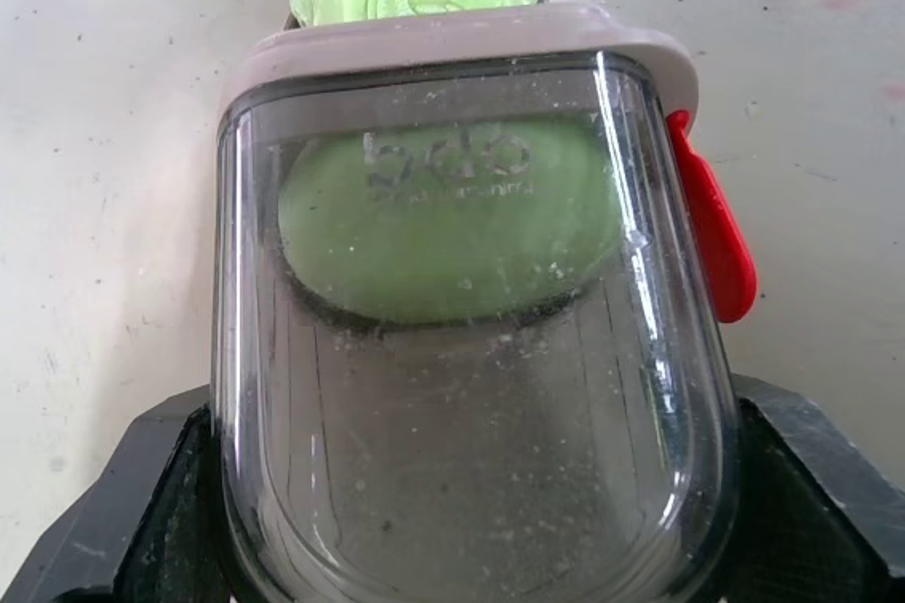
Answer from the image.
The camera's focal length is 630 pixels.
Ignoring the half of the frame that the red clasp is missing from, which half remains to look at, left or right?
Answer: right
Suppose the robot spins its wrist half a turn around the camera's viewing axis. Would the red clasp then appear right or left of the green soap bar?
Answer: left
